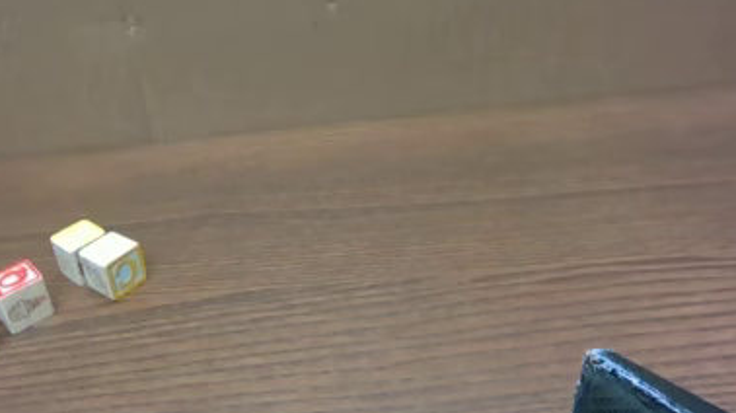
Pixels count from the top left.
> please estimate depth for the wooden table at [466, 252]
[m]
About 0.437 m.
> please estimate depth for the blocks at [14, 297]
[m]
About 0.371 m.
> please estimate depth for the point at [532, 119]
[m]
About 0.607 m.
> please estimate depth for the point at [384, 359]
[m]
About 0.356 m.
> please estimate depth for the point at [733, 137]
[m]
About 0.551 m.
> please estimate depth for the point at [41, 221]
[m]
About 0.501 m.
